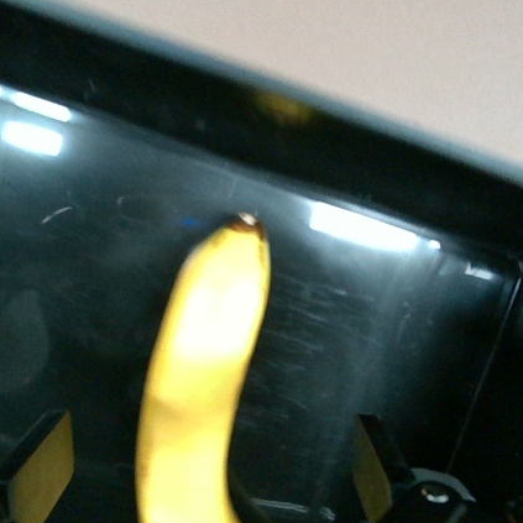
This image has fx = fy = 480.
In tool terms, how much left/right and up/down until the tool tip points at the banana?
right: 0 mm, up: 42 mm
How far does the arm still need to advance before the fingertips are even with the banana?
17 mm
